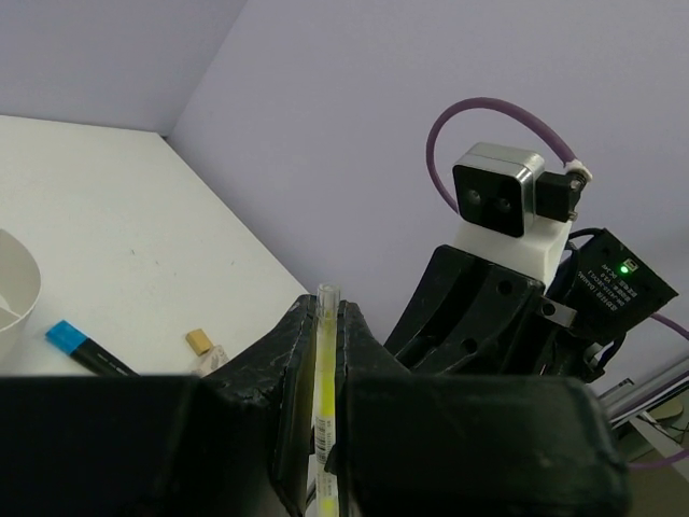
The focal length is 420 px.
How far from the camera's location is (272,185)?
0.870 meters

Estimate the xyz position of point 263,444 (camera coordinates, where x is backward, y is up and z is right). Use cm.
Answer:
(-6.3, -2.7, -1.2)

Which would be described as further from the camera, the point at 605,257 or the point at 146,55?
the point at 146,55

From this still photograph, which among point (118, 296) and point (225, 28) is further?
point (225, 28)

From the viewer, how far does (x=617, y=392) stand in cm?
70.5

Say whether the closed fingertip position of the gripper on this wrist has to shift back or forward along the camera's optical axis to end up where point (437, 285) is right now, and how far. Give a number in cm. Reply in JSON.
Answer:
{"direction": "forward", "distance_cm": 7.0}

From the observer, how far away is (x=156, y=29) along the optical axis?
71.1 cm

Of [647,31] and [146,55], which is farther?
[146,55]

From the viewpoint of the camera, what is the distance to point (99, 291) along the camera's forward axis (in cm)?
51.6

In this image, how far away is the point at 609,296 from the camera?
249 millimetres

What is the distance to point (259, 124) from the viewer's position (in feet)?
2.805

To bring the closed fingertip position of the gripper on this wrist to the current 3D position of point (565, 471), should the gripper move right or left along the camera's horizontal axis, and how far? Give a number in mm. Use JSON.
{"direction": "right", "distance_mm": 22}

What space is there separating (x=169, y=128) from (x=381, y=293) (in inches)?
23.13

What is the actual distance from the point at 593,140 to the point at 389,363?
70.8 cm

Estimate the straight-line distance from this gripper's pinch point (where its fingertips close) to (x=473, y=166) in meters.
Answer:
0.117

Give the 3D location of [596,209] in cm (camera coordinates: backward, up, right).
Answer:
(-66.7, 8.5, 40.2)

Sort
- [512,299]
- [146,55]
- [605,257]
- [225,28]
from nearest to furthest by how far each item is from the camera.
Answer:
[512,299]
[605,257]
[146,55]
[225,28]

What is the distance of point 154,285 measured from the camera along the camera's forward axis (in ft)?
1.914

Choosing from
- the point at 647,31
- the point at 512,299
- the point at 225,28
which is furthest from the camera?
the point at 225,28

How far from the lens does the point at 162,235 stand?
26.46 inches

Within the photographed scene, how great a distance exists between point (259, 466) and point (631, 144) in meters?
0.755

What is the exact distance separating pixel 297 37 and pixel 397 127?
261 millimetres

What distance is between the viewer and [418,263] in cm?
79.1

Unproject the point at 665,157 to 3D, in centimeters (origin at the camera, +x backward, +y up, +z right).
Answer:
(-62.1, 15.6, 47.7)

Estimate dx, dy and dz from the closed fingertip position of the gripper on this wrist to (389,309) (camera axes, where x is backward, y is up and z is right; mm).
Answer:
(-681, -75, 94)

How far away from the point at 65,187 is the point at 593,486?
2.370 ft

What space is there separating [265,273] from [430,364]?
62.6 cm
